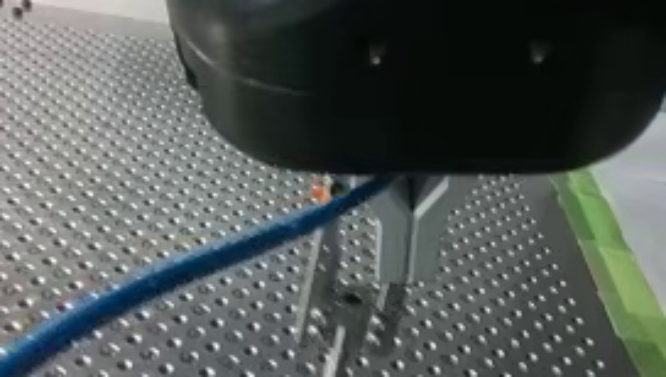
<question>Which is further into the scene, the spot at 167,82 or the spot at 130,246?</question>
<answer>spot at 167,82</answer>
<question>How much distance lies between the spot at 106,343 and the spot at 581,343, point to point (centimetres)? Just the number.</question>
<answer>27.0</answer>
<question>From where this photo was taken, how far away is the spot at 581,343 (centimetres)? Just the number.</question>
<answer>43.6</answer>
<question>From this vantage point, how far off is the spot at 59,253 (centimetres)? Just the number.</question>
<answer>43.9</answer>
